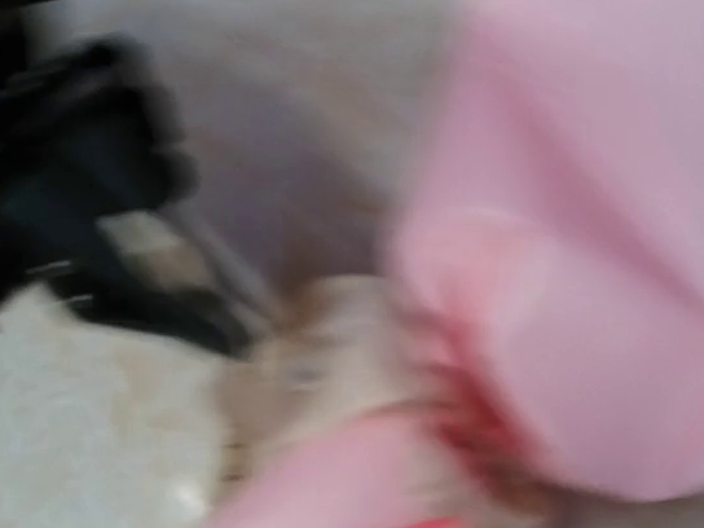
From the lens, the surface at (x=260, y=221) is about 11.4in away.
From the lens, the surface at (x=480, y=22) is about 8.3in away.
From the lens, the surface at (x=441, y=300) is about 7.0in away.
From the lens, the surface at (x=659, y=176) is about 6.1in away.
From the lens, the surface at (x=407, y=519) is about 6.0in away.
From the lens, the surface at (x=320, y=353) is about 7.1in away.
